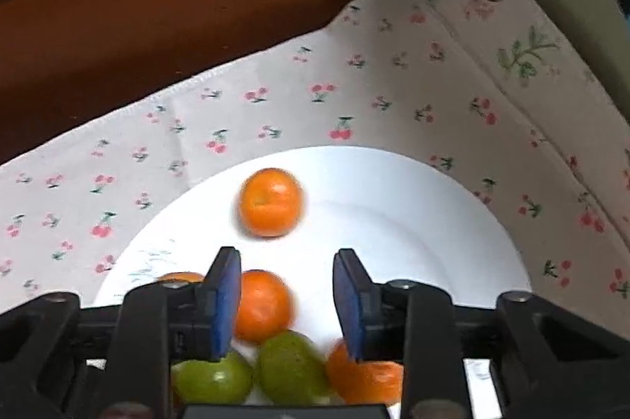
Query: Determine the physical width of the tomato at pixel x=271, y=202. Measure in centimetres.
Result: 3.1 cm.
Query: Out of the white plate at pixel x=413, y=224 and the green fruit at pixel x=290, y=365, which is closer in?
Result: The green fruit.
Query: how far apart the white plate at pixel x=413, y=224 and the tomato at pixel x=271, y=202
Measure in centimetres.
Result: 6.8 cm.
